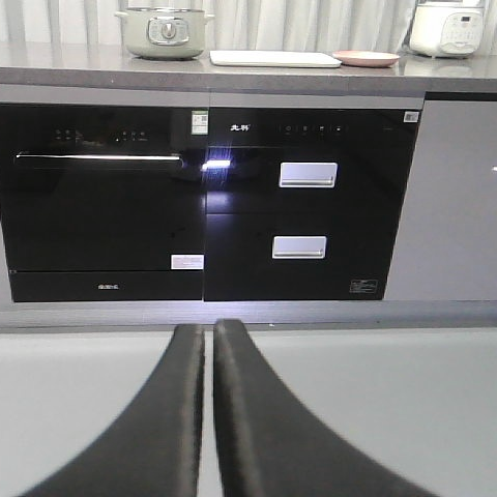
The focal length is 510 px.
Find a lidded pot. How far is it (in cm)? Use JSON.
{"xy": [164, 32], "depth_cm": 145.7}
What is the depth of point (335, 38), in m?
1.928
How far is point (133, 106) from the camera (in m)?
1.362
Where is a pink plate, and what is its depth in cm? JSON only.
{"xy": [367, 59], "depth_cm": 148.4}
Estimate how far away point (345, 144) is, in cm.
145.0
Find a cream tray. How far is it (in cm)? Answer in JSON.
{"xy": [274, 59], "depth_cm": 158.4}
